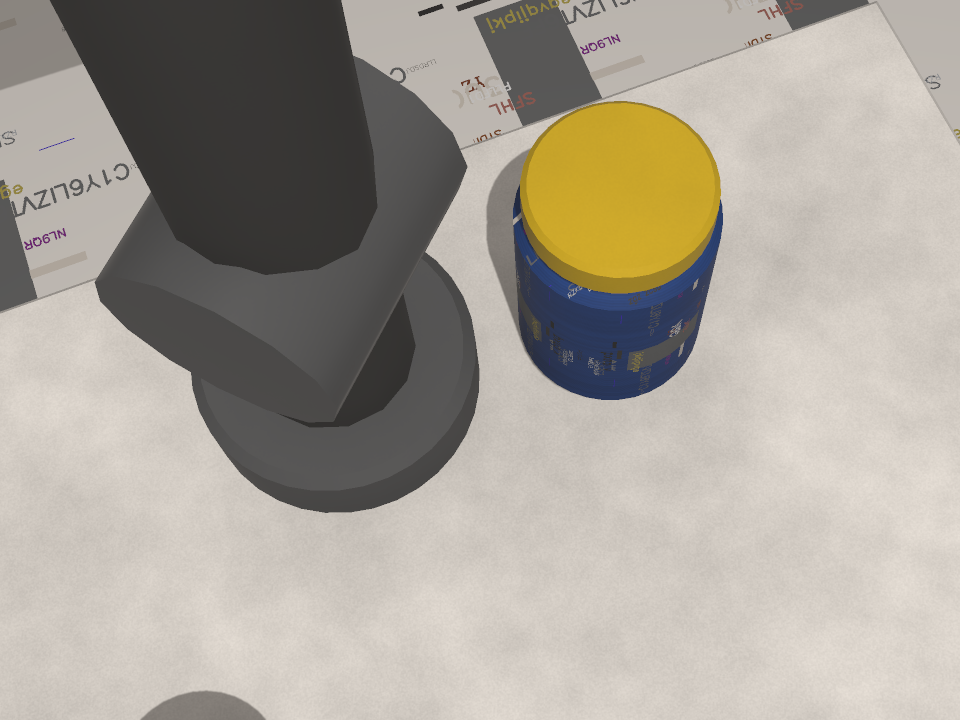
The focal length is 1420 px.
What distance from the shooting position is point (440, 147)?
0.394m

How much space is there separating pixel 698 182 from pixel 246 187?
15.7 centimetres

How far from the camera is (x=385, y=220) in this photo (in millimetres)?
383

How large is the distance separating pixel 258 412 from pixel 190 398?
52 mm

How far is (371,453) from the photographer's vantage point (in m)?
0.472

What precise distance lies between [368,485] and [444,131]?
134 millimetres

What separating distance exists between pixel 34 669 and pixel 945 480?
321 mm

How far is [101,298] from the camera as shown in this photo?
1.300 ft

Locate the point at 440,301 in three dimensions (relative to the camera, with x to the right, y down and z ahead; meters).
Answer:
(-0.014, -0.020, 0.491)

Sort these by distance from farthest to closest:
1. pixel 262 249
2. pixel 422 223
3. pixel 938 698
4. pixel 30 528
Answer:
pixel 30 528 > pixel 938 698 > pixel 422 223 > pixel 262 249

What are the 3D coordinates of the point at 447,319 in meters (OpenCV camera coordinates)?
(-0.011, -0.014, 0.488)

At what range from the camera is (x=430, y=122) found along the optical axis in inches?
15.39

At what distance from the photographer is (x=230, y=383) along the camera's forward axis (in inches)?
16.39

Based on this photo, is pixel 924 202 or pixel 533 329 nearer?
pixel 533 329

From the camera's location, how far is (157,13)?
258 mm

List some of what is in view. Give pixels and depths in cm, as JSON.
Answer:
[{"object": "jar", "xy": [615, 247], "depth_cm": 41.8}]

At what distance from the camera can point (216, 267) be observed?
0.361 metres

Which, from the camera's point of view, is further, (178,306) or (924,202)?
(924,202)
